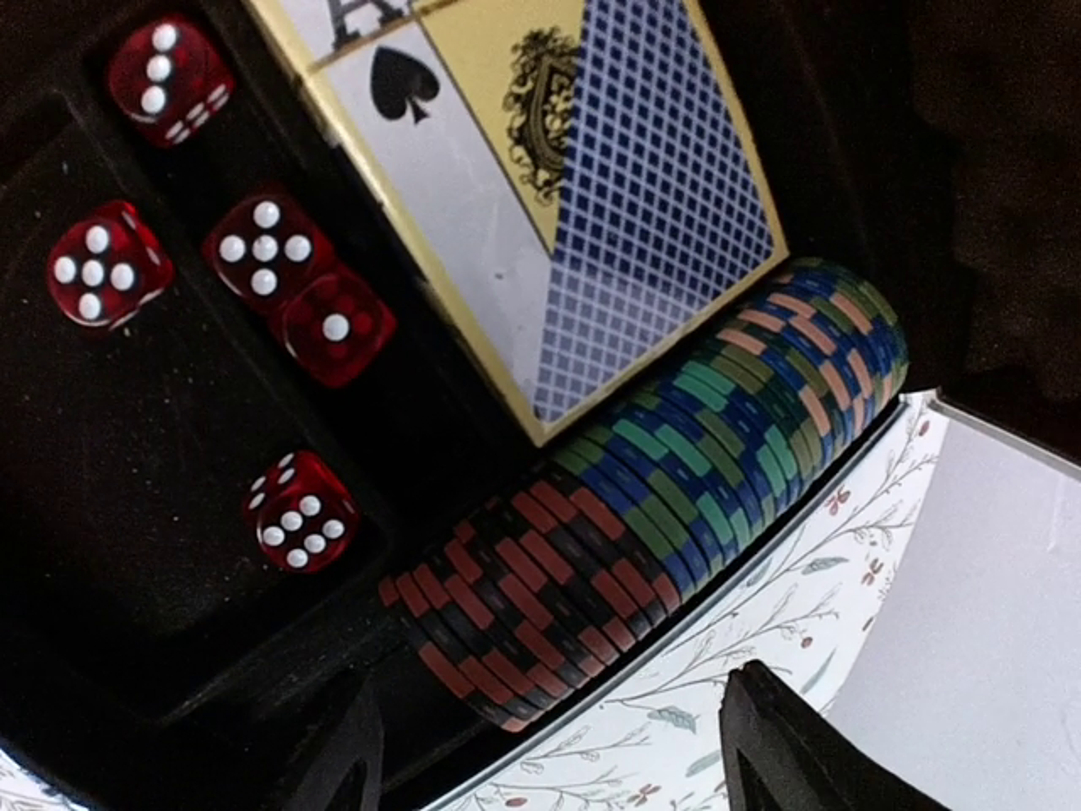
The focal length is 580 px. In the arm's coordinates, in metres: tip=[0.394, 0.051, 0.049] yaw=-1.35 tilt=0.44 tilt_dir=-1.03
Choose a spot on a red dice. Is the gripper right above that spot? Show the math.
Red dice: pixel (171, 80)
Going straight down, the gripper lands at: (551, 698)
Error right in the picture ~ -0.048 m
Error up in the picture ~ 0.105 m
Picture right, in the arm's axes = (cos(yaw), sin(yaw)) = (cos(-1.35), sin(-1.35)) = (0.219, -0.976)
Picture up, in the arm's axes = (-sin(yaw), cos(yaw)) = (0.976, 0.219)
Move = error right * picture right + error up * picture up = -0.048 * (0.219, -0.976) + 0.105 * (0.976, 0.219) = (0.092, 0.070) m
New position = tip + move = (0.394, 0.051) + (0.092, 0.070) = (0.486, 0.121) m
Distance to move = sqrt(0.092**2 + 0.070**2) = 0.116 m
Lined up (within 0.02 m)? 0.116 >= 0.02, so no
